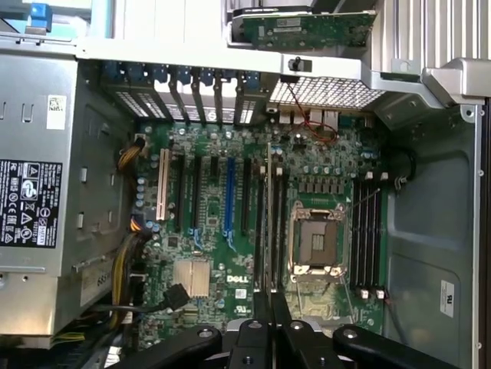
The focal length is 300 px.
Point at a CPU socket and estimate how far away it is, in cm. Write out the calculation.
Location: (317, 234)
Endpoints: (317, 279), (319, 209)
Apparent size = sqrt((319 - 317)^2 + (279 - 209)^2) = 70 px
Real size ≈ 8.8 cm
Distance from the camera = focal length * real size / apparent size = 300 * 8.8 / 70 = 37.7 cm
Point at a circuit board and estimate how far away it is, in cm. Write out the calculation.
Location: (280, 32)
Endpoints: (243, 33), (370, 30)
Apparent size = sqrt((370 - 243)^2 + (33 - 30)^2) = 127 px
Real size ≈ 14.7 cm
Distance from the camera = focal length * real size / apparent size = 300 * 14.7 / 127 = 34.7 cm
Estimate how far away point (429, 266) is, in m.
0.309
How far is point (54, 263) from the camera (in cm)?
22.2
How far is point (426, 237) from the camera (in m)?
0.316
